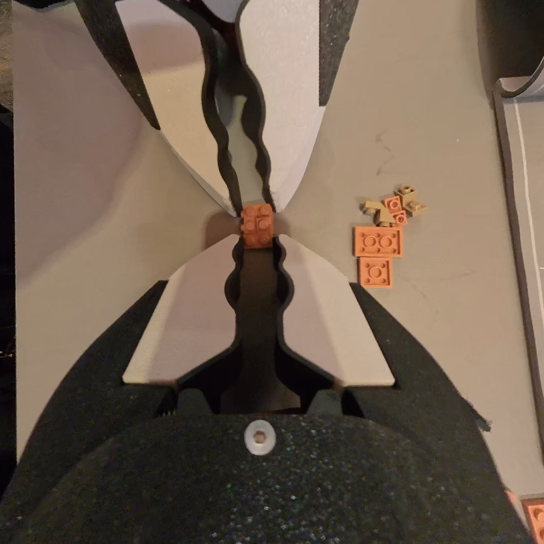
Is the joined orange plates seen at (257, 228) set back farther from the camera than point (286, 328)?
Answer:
Yes.
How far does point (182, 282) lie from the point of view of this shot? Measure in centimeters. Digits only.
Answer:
9.3
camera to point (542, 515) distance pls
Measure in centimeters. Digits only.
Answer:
12.7
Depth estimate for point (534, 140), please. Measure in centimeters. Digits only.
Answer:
13.9
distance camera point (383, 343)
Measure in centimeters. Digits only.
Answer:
7.6
